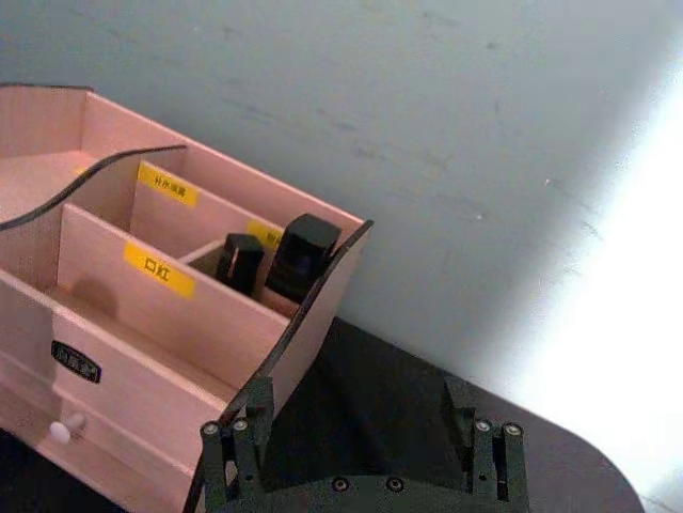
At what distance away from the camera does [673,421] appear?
0.41 metres

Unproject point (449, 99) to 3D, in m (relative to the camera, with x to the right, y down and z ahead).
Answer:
(0.095, -0.135, 0.360)

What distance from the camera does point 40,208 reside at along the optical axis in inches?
9.57

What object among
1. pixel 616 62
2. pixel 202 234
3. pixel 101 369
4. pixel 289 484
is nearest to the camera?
pixel 101 369

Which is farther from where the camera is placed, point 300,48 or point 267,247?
point 300,48

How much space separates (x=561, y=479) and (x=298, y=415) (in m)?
0.23

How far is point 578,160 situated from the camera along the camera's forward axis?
1.148 ft

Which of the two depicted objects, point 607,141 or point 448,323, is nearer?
point 607,141

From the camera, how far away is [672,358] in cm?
38.6

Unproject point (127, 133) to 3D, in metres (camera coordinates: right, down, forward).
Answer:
(-0.181, -0.106, 0.356)

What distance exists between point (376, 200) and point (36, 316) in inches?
11.30

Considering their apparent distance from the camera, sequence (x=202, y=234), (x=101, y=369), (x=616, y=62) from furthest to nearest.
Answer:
(x=616, y=62) → (x=202, y=234) → (x=101, y=369)

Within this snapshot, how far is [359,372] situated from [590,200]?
0.25 m

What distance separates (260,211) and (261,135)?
11.4 centimetres

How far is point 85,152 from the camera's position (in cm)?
37.7

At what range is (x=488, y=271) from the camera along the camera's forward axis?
403 millimetres

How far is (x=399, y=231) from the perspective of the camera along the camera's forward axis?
16.25 inches

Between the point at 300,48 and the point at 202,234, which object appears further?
the point at 300,48

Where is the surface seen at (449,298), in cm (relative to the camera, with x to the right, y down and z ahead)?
(11.1, 4.2, 42.3)

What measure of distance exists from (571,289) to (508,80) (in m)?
0.20

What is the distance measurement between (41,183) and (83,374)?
0.18 metres

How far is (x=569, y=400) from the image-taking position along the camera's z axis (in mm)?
425

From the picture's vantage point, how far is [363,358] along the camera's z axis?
39.5 cm
